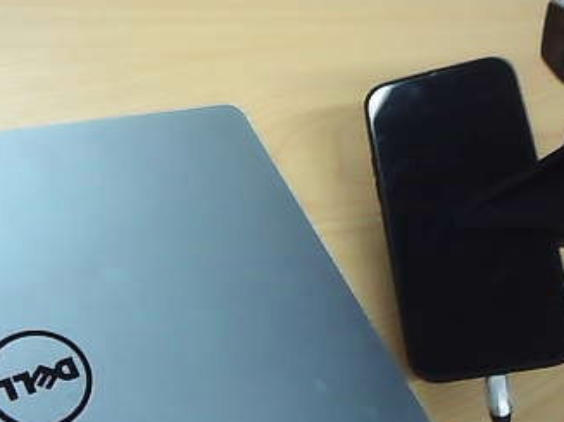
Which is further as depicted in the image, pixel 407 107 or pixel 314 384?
pixel 407 107

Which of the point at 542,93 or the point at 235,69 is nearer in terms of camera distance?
the point at 235,69

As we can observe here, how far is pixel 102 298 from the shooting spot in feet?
1.059

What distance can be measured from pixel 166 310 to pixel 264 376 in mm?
51

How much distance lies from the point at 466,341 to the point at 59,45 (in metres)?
0.262

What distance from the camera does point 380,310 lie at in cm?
41.9

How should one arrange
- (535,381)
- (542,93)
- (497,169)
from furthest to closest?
(542,93), (535,381), (497,169)

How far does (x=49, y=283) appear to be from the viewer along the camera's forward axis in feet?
1.036

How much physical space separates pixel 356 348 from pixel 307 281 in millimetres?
40

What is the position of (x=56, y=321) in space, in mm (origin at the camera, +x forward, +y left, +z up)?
(308, 89, -43)

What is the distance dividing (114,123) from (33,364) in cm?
13.3

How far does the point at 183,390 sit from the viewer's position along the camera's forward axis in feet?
1.037

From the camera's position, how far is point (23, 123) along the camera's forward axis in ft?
1.255

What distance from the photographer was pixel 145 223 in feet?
1.166

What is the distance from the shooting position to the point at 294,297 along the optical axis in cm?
37.1

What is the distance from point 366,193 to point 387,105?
70 mm

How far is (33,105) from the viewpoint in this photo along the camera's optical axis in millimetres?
392

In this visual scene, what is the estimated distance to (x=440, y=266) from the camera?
38.7 centimetres

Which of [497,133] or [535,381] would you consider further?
[535,381]

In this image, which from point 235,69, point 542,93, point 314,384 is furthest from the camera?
point 542,93

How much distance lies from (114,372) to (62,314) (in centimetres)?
3.1

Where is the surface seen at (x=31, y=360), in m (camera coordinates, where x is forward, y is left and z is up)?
(0.294, 0.094, -0.056)

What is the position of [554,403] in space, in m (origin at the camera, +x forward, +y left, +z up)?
(0.439, -0.153, -0.109)
